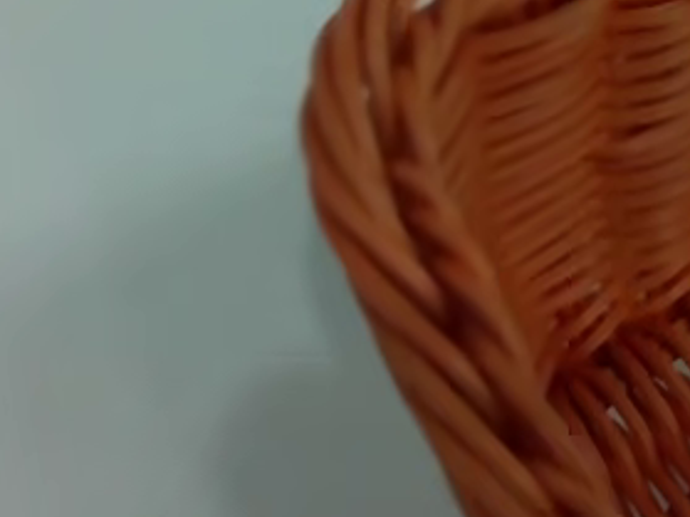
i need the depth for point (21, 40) About 37.9 centimetres from the camera.
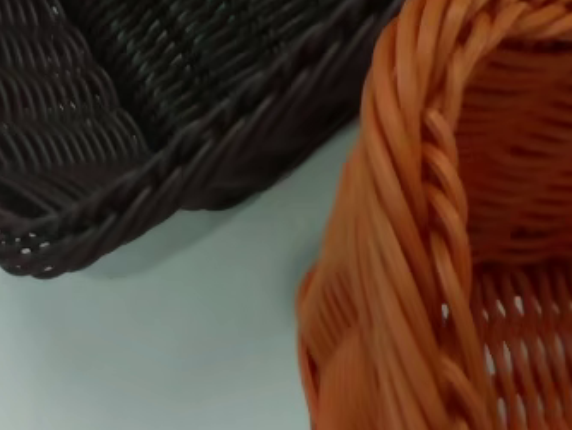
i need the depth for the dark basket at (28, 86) About 35.6 centimetres from the camera.
